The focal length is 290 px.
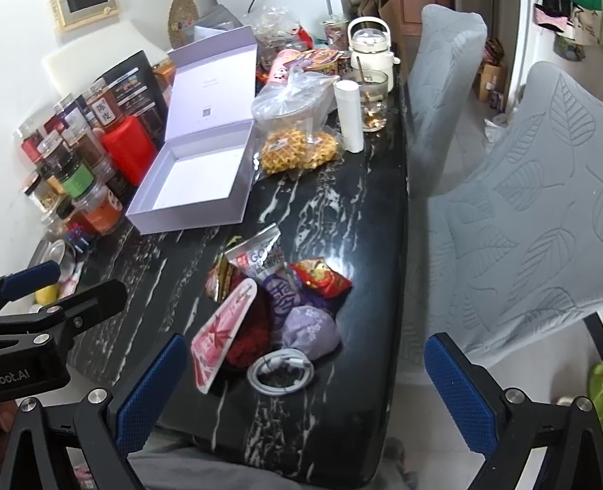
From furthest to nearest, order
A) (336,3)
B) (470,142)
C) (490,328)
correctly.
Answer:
(470,142)
(336,3)
(490,328)

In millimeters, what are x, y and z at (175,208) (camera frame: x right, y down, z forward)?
(-204, -59, 434)

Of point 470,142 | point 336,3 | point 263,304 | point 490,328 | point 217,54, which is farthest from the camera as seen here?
point 470,142

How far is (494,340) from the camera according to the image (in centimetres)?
36.7

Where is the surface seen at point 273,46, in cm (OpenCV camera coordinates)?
(-8.9, -61.8, 73.8)

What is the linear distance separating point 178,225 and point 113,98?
0.337m

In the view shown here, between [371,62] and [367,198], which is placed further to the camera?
[371,62]

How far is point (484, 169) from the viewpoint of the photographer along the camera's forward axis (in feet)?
1.656

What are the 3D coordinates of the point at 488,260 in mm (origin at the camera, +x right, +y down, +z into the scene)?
(332, 26, 436)

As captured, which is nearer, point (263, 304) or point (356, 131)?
point (263, 304)

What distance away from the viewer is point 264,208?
0.462 metres

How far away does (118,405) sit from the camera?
0.061 meters

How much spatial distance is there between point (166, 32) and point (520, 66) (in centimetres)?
194.8

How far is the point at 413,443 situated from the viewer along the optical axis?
75.0cm

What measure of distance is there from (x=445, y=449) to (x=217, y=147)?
113.4cm

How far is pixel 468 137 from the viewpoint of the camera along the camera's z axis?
1.530m

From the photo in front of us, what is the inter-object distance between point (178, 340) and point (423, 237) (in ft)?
2.157

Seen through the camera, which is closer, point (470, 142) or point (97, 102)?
point (97, 102)

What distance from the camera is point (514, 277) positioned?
1.170ft

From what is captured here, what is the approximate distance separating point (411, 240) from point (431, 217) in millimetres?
81

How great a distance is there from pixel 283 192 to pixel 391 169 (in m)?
0.187

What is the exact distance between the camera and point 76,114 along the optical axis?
1.474 feet

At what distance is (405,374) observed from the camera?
512 millimetres
